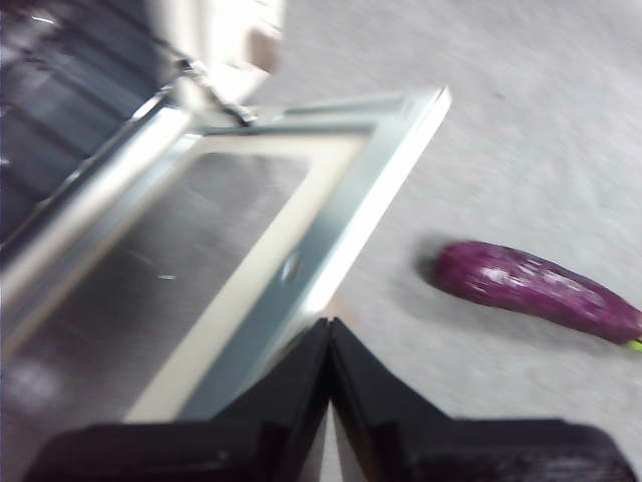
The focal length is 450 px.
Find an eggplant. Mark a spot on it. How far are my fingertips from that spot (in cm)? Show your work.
Where the fingertips would meet: pixel (332, 351), depth ≈ 12.3 cm
Eggplant: pixel (485, 273), depth ≈ 28.2 cm
Ahead = object depth - fingertip depth = 28.2 - 12.3 = 15.9 cm
Right of the fingertips ≈ 9.5 cm
Down from the fingertips ≈ -1.0 cm
Total distance = √(ahead² + right² + down²) = √(15.9² + 9.5² + (-1.0)²) = 18.5 cm
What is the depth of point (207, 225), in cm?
29.4
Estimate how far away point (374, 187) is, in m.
0.142
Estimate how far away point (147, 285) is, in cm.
27.5
